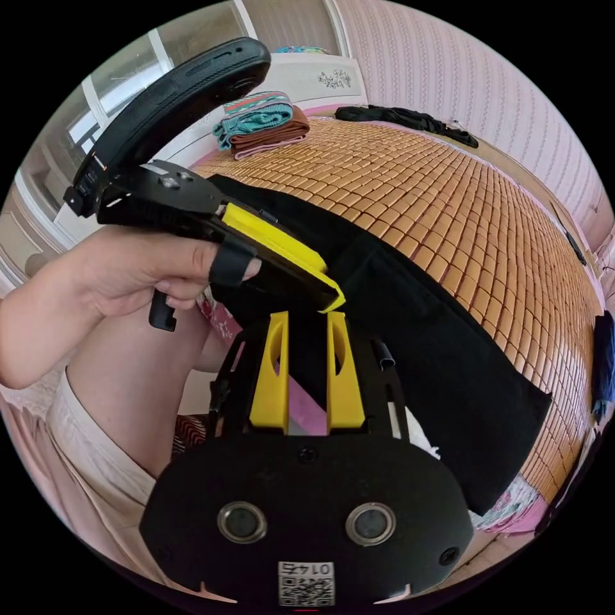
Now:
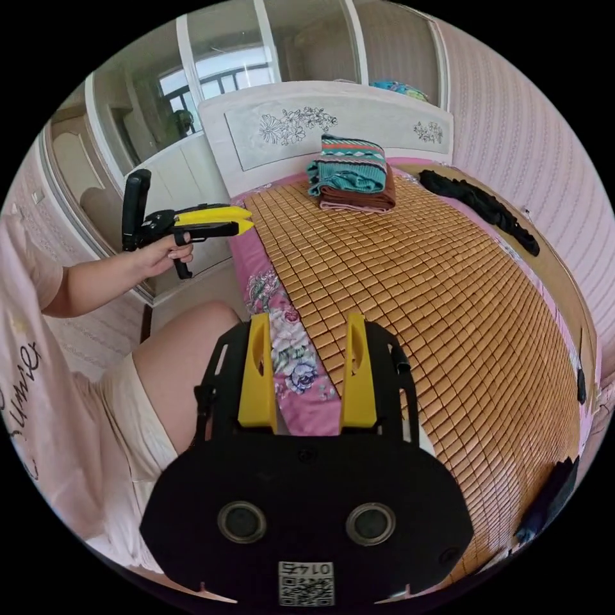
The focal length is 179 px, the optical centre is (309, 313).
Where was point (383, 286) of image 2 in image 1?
[315, 180]
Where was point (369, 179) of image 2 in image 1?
[273, 112]
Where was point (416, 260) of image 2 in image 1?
[346, 157]
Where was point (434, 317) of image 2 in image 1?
[386, 188]
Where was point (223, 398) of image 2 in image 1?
on the gripper
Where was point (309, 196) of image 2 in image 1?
[223, 156]
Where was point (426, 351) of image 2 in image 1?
[393, 215]
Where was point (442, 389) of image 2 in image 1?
[437, 247]
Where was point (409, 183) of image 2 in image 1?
[325, 121]
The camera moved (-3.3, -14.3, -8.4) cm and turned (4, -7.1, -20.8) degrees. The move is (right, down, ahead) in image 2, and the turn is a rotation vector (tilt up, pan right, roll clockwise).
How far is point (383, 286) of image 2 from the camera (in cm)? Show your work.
Same point in image 1: (315, 180)
Lens distortion: too large to triangulate
Depth by eye ≈ 37.9 cm
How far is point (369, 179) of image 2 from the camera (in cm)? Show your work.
Same point in image 1: (273, 112)
Lens distortion: too large to triangulate
Depth by eye ≈ 43.1 cm
